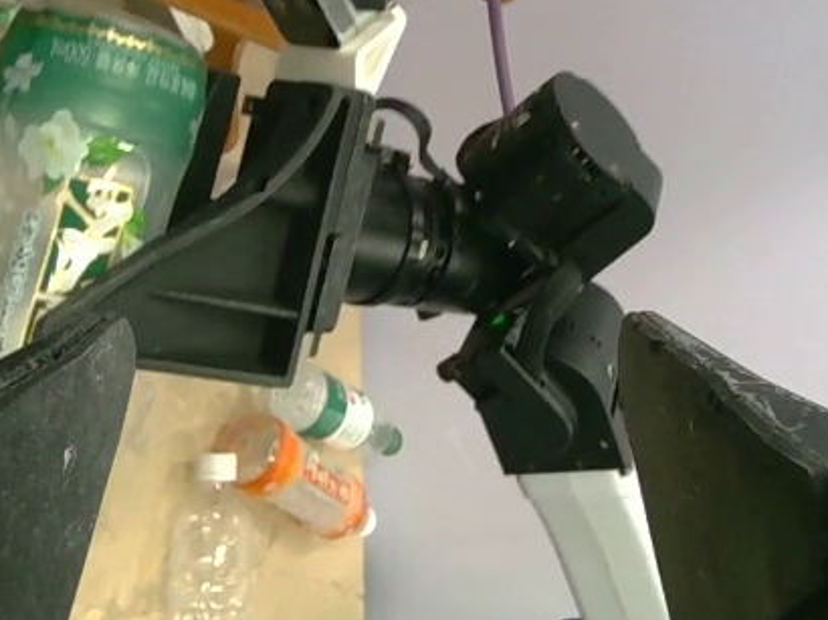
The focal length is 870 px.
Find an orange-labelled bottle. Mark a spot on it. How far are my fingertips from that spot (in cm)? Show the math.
Where the fingertips would meet: at (372, 325), depth ≈ 14.8 cm
Orange-labelled bottle: at (318, 493), depth ≈ 77.2 cm
Forward = object depth − fingertip depth = 77.2 − 14.8 = 62.4 cm
Right of the fingertips ≈ -8.0 cm
Down from the fingertips ≈ 25.1 cm
Straight-line distance = √(forward² + right² + down²) = √(62.4² + (-8.0)² + 25.1²) = 67.7 cm
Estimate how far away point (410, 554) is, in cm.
96.7
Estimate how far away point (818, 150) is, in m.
0.86
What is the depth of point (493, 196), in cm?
34.1
